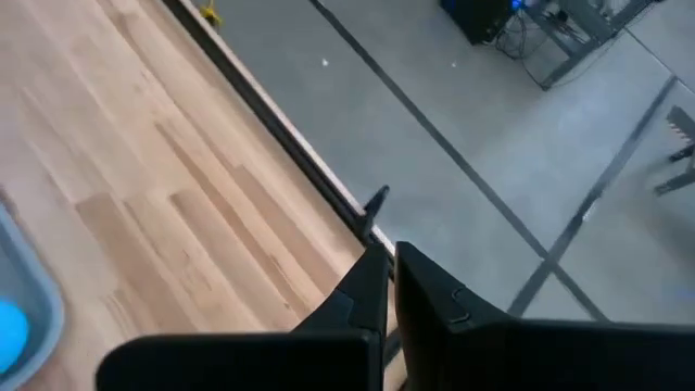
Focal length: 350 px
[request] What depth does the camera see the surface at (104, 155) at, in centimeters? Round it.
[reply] It's 46 centimeters away.
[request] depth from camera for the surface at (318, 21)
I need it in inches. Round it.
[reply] About 86 inches from the camera.
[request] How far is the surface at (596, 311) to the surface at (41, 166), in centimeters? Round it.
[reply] They're about 228 centimeters apart.
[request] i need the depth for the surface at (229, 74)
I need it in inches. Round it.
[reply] Estimated at 23 inches.
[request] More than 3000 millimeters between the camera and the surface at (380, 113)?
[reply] no
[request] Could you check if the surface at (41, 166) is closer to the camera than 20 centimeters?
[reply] no
